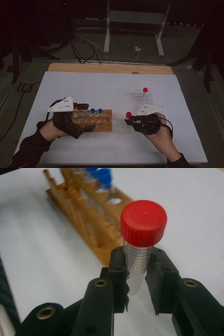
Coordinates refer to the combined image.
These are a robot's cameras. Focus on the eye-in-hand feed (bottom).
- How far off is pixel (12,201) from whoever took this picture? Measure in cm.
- Roughly 34.9 centimetres.
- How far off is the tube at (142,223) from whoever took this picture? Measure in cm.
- Roughly 5.6 centimetres.
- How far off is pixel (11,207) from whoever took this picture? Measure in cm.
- Roughly 33.8 centimetres.
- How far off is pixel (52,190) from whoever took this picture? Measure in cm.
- Roughly 29.5 centimetres.
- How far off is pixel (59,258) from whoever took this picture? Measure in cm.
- Roughly 25.6 centimetres.
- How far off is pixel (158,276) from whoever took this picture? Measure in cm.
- Roughly 7.5 centimetres.
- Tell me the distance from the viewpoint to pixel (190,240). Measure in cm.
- About 25.1 centimetres from the camera.
